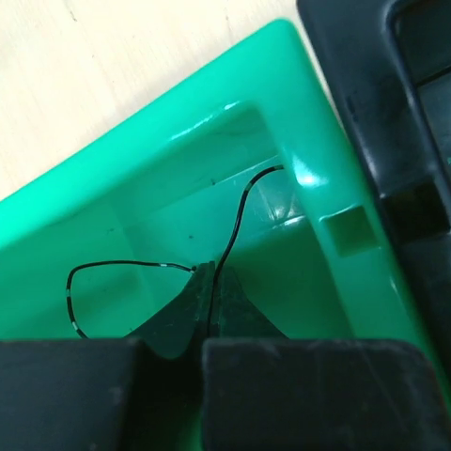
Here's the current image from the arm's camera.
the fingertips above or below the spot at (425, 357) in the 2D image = above
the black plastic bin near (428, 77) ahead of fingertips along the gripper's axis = 2 centimeters
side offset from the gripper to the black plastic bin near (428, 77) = 6 centimeters to the right
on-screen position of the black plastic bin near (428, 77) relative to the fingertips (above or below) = above
